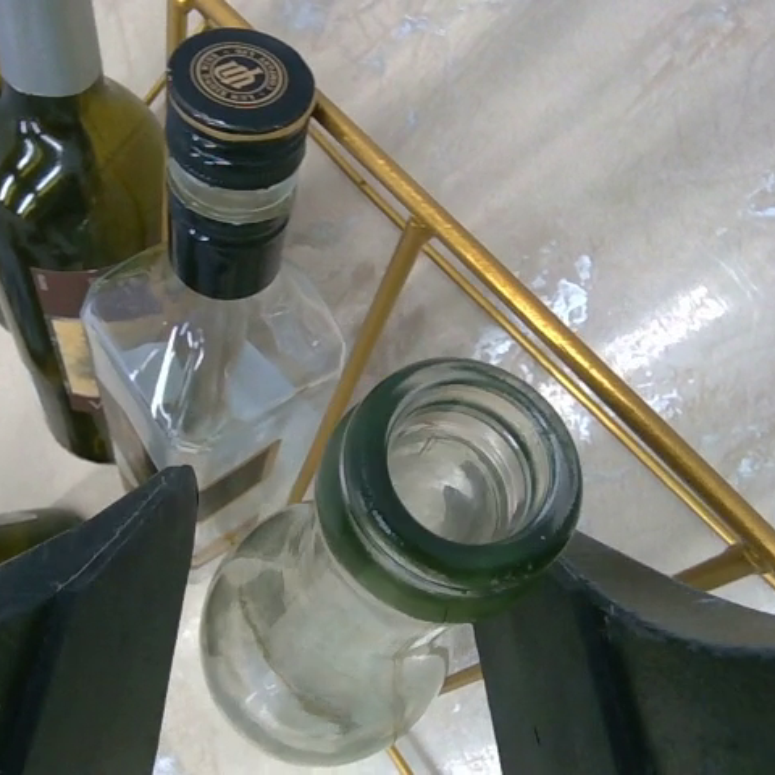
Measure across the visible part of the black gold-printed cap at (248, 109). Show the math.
Real size: about 2.7 cm
Edges: (168, 107), (311, 112)
Size in the image = sqrt((311 - 168)^2 + (112 - 107)^2) = 143 px
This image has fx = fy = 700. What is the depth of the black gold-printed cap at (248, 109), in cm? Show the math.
Depth = focal length * real size / size in the image = 700 * 2.7 / 143 = 13.2 cm
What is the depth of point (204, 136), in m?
0.13
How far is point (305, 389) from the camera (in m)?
0.20
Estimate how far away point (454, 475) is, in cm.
10.3
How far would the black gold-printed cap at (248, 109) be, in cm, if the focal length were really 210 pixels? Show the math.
Depth = focal length * real size / size in the image = 210 * 2.7 / 143 = 4.0 cm
